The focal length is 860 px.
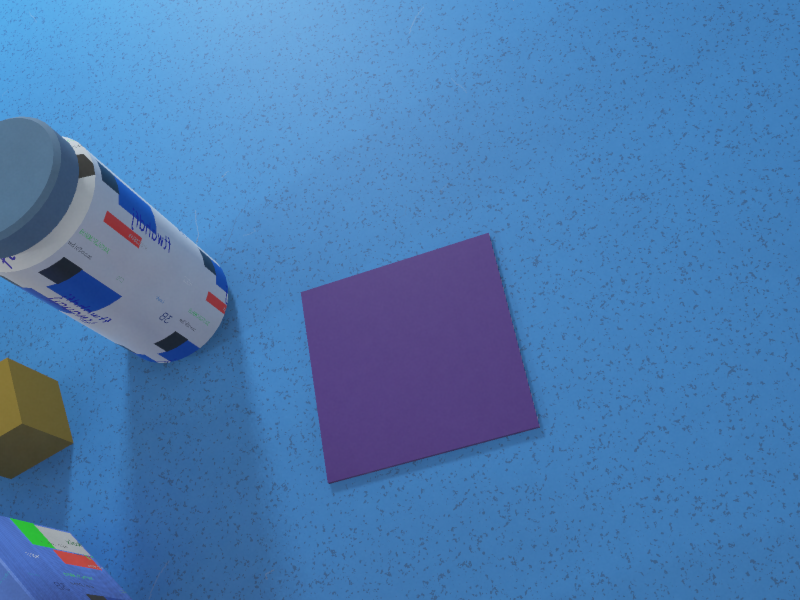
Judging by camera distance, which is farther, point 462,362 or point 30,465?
point 30,465

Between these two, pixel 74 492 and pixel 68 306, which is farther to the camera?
pixel 74 492

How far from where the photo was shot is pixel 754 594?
0.325 m

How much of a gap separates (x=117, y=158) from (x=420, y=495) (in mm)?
282

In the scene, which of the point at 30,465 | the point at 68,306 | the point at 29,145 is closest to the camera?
the point at 29,145

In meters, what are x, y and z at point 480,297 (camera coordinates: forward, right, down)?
(0.405, 0.038, -0.001)

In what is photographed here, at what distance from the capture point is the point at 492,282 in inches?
16.01

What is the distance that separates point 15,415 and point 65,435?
3.4 cm

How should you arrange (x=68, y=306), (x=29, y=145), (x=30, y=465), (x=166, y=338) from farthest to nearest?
(x=30, y=465)
(x=166, y=338)
(x=68, y=306)
(x=29, y=145)

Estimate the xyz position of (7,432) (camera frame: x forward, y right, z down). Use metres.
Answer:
(0.414, -0.188, 0.063)

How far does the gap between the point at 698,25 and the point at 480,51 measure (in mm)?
111

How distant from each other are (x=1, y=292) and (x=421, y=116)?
10.40 inches

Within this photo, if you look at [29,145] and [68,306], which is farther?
[68,306]

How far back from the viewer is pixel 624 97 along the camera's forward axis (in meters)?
0.426

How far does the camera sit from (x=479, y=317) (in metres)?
0.402

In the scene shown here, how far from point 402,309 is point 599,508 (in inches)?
5.10

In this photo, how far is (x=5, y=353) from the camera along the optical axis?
48.4cm

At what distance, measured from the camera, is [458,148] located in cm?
44.5

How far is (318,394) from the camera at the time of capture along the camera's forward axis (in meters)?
0.412

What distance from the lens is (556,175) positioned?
1.381 feet

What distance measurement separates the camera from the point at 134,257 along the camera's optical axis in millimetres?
373

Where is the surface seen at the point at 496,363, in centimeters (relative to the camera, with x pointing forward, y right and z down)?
(39.0, 4.4, 2.9)

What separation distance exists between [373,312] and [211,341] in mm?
89
